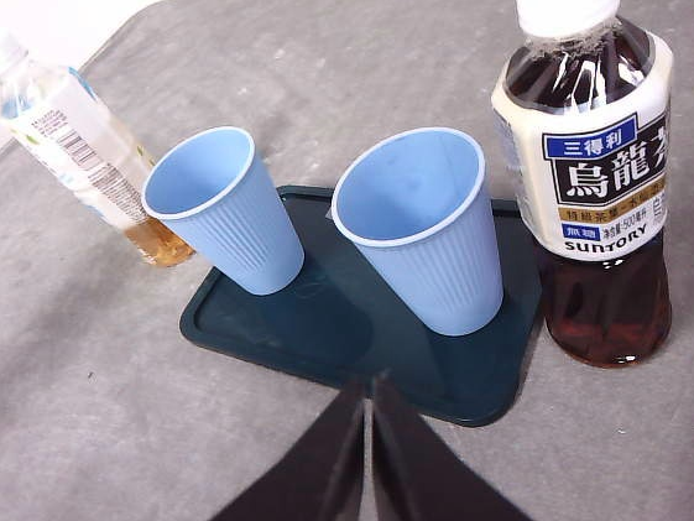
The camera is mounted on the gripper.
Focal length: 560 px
dark oolong tea bottle in view: Y.
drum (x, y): Drum not visible.
